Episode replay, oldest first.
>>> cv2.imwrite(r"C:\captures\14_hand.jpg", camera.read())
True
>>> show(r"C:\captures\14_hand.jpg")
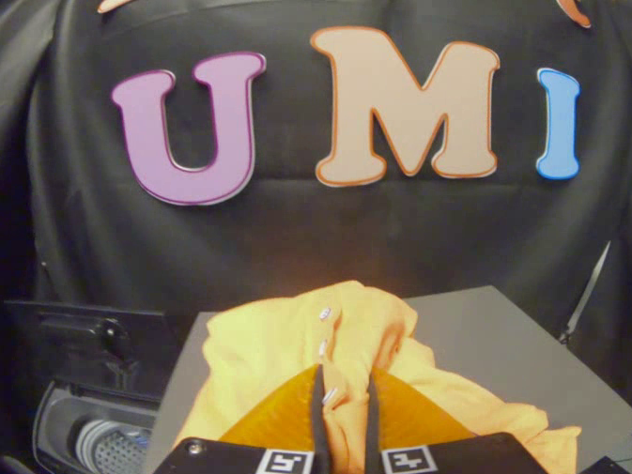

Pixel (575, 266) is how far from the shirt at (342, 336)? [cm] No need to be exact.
About 77cm.
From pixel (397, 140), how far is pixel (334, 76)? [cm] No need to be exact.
About 15cm.
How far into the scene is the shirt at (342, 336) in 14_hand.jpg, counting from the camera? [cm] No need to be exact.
About 15cm.
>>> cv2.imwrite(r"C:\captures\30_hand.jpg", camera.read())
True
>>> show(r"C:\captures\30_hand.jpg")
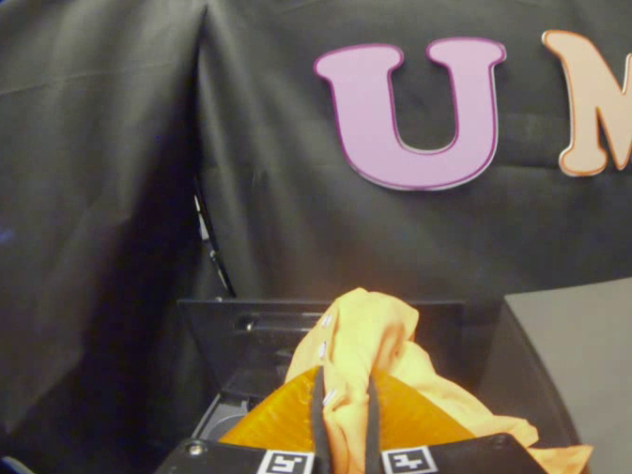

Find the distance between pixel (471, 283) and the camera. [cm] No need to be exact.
About 54cm.
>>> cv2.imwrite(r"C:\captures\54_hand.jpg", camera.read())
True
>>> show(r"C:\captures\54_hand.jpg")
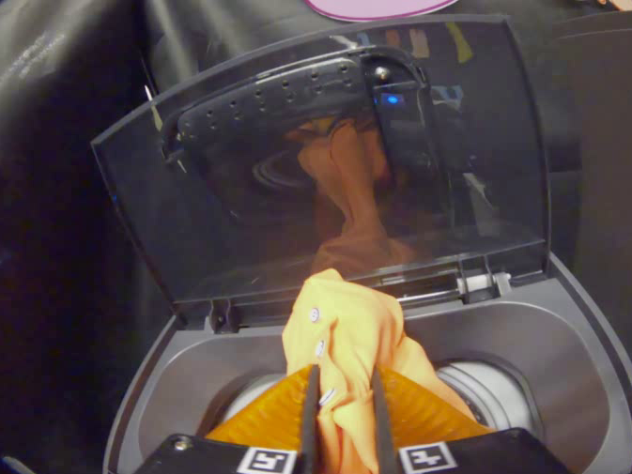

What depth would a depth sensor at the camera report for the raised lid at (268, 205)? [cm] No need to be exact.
About 22cm.
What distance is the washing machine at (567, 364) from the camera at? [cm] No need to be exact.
About 13cm.
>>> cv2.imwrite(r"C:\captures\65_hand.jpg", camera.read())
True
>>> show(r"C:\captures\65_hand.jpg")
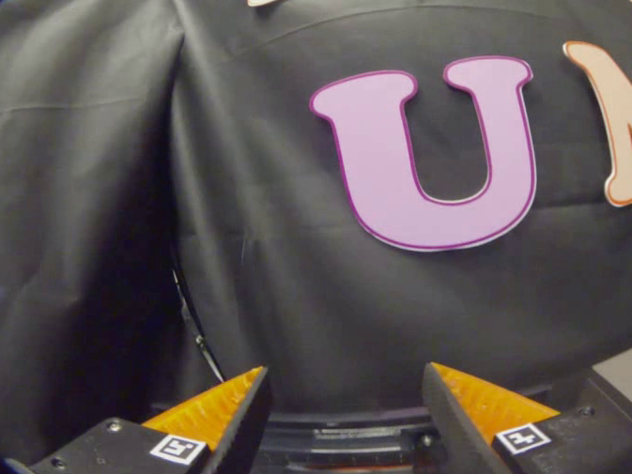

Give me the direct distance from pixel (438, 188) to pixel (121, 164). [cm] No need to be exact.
About 40cm.
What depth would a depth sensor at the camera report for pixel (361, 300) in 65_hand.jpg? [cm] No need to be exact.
About 45cm.
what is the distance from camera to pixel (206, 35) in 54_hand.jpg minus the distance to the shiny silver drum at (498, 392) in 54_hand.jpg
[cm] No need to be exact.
About 19cm.
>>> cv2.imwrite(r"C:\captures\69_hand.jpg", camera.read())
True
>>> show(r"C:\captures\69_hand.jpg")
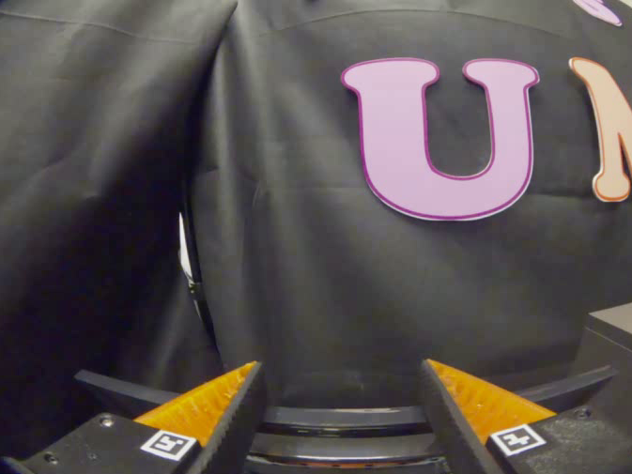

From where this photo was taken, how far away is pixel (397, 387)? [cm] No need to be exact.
About 48cm.
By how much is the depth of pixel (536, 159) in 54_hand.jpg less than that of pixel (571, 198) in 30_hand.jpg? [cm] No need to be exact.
23cm.
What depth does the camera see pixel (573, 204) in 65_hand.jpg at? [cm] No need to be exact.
About 32cm.
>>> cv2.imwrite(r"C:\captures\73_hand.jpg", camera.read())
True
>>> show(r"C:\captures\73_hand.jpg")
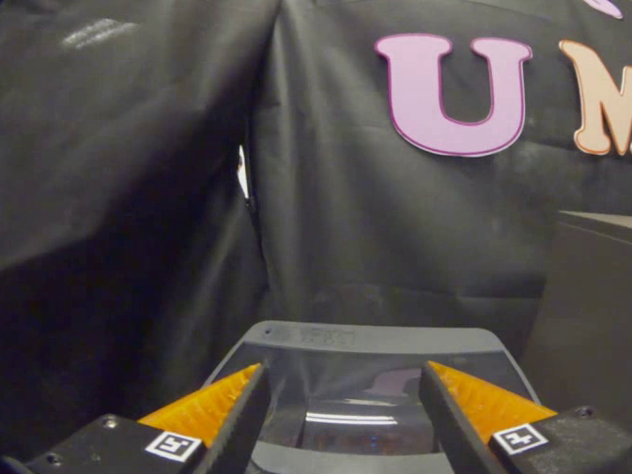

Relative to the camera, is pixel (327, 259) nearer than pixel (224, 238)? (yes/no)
No.
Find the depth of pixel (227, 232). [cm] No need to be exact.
About 52cm.
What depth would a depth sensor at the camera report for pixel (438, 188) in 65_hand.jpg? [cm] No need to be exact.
About 39cm.
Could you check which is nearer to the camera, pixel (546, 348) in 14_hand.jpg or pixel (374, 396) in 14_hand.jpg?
Pixel (374, 396) in 14_hand.jpg.
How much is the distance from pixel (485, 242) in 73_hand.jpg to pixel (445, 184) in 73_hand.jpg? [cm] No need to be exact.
About 16cm.
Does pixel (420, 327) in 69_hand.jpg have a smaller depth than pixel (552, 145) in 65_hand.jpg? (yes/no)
No.
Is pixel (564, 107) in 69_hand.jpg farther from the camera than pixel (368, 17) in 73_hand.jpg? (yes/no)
No.
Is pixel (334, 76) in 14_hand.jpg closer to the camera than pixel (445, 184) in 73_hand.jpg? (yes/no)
Yes.
